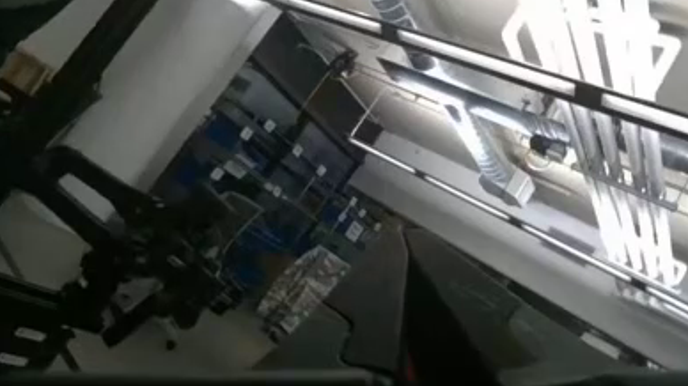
Q: So how far away from us is the spot at pixel (639, 167) in this picture?
A: 9 ft
Q: Report the point-to-point distance between the spot at pixel (213, 4) and the spot at pixel (298, 278).
A: 6 ft
Q: What depth would a depth sensor at the camera report for the spot at pixel (399, 156)?
A: 15 ft
Q: Please tell me the depth of the spot at pixel (213, 4) as seen from the camera.
A: 12 ft
